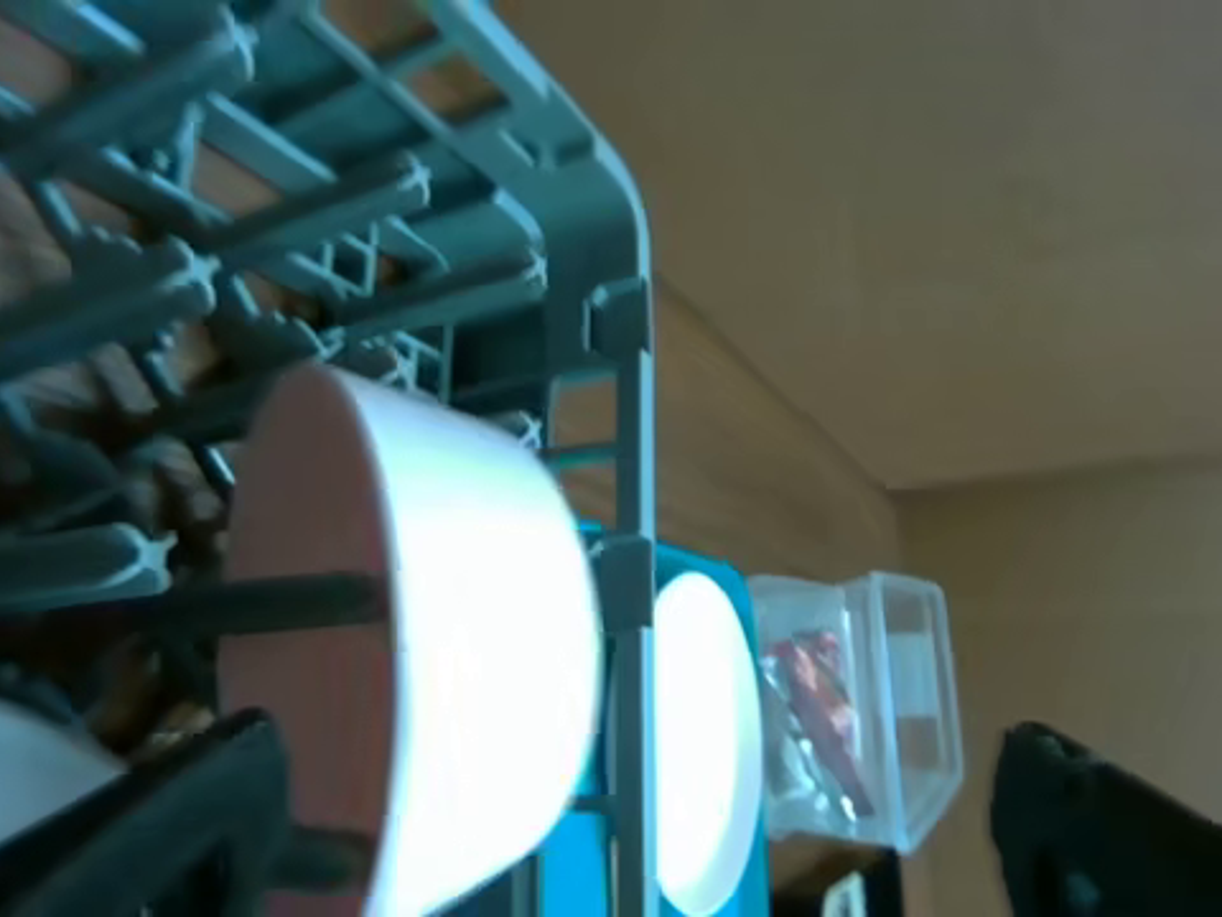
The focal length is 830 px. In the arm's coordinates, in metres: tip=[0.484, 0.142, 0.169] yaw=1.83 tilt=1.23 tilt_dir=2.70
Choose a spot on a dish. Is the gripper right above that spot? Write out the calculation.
Dish: pixel (413, 635)
Where the gripper would land: (36, 747)
Offset right in the image ≈ 0.012 m
Offset up in the image ≈ 0.019 m
Image right, in the arm's axes = (cos(yaw), sin(yaw)) = (cos(1.83), sin(1.83)) = (-0.256, 0.967)
Image up, in the arm's axes = (-sin(yaw), cos(yaw)) = (-0.967, -0.256)
Move = offset right × image right + offset up × image up = 0.012 × (-0.256, 0.967) + 0.019 × (-0.967, -0.256) = (-0.021, 0.007) m
Target = tip + move = (0.484, 0.142) + (-0.021, 0.007) = (0.463, 0.149) m
Length of the move = √((-0.021)² + 0.007²) = 0.022 m
Lined up (within 0.02 m)? 0.022 ≥ 0.02, so no
